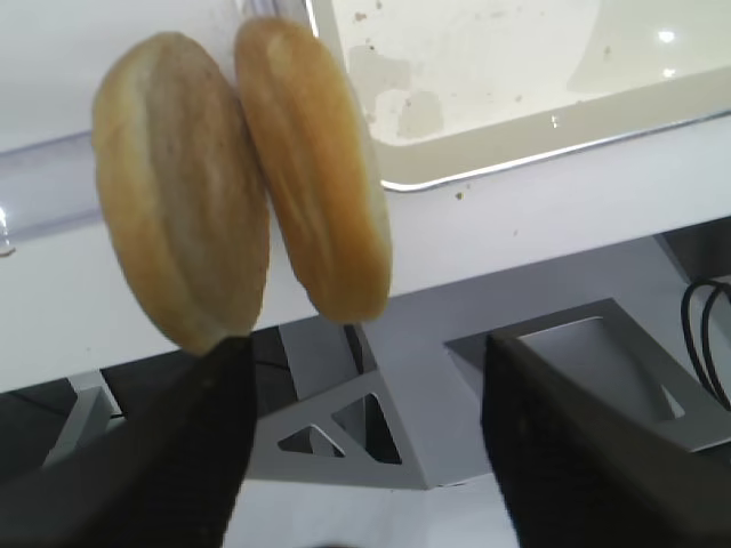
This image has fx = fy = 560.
<question>Left of the end effector or right of it, where's the bun at (178, 176)?</question>
<answer>left</answer>
<question>What's the along-axis gap between the gripper tips and the bun at (178, 176) (inches)? Number only.</question>
<answer>1.4</answer>
